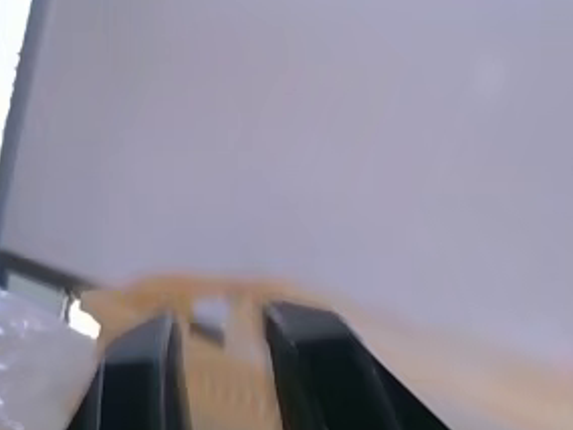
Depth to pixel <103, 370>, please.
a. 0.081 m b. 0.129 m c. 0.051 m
a

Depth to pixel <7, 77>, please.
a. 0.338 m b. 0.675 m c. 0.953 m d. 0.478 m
c

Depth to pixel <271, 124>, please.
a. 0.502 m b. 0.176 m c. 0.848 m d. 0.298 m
c

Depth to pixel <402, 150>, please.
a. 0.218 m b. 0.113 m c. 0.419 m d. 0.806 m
d

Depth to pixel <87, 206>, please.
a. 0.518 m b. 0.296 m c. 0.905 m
c

